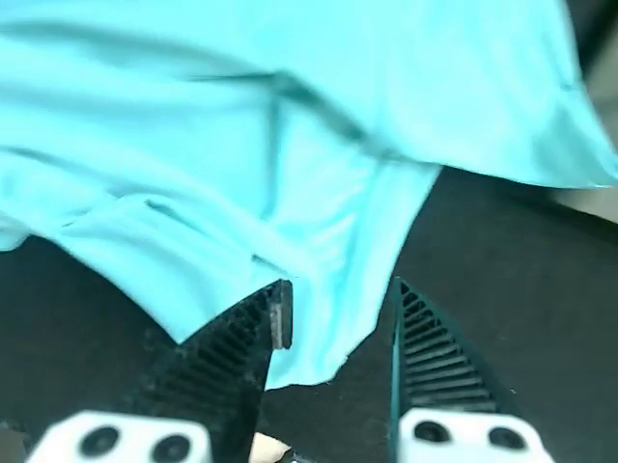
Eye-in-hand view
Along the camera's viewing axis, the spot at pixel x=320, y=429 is 27.2 centimetres out.
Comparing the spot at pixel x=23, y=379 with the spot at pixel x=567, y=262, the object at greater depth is the spot at pixel x=23, y=379.
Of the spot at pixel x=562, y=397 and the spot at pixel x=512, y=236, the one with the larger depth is the spot at pixel x=562, y=397.
